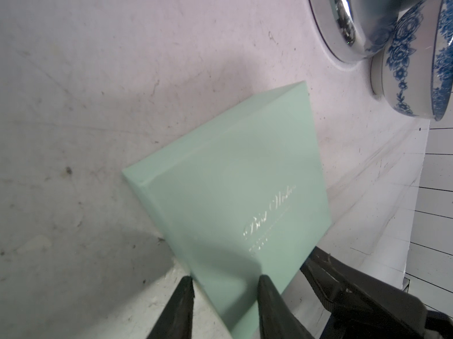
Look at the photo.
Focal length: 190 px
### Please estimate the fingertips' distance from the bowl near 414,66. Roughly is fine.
10 inches

